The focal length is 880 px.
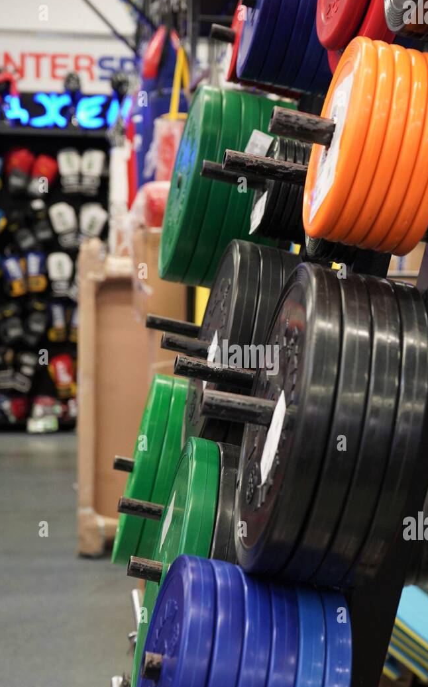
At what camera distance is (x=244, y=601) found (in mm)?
1199

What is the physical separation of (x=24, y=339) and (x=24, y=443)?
124 cm

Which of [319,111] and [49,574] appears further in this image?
[49,574]

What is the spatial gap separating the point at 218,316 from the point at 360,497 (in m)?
0.77

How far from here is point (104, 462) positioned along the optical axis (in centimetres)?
410

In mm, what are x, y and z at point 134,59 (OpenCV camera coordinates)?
(-751, -2676, 8521)

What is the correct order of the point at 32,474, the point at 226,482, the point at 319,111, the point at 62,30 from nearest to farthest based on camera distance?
the point at 226,482 < the point at 319,111 < the point at 32,474 < the point at 62,30

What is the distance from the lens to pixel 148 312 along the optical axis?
3.63 m

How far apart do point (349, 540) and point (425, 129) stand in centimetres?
54

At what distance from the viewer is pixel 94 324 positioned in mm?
4183

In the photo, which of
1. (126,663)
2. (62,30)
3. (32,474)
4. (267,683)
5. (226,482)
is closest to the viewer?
(267,683)

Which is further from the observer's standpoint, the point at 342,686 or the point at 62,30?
the point at 62,30

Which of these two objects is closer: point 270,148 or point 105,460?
point 270,148

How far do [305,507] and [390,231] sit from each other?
38cm

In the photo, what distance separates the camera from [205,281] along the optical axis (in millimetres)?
2139

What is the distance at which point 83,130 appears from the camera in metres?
8.54

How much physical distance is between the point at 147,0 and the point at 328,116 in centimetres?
464

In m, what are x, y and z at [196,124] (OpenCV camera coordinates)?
(-0.04, -0.49, 2.02)

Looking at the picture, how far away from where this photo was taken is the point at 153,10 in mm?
5121

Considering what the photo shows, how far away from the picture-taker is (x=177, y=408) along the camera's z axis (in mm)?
2095

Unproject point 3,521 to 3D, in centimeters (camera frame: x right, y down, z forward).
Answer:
(-115, 98, 484)

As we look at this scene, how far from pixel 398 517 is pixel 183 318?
2557 millimetres

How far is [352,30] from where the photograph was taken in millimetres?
1396
